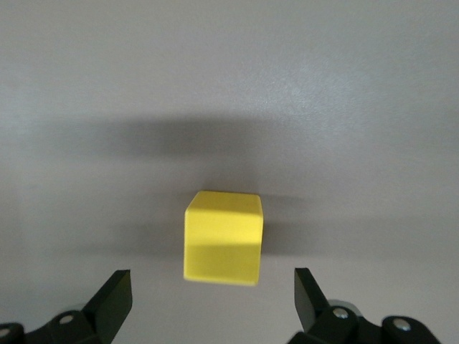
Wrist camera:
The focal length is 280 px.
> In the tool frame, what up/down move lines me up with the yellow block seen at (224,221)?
Up: 0.027 metres.
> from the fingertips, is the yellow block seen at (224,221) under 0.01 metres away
No.
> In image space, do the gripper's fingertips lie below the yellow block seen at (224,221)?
Yes.
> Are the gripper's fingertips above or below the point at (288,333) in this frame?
Above.
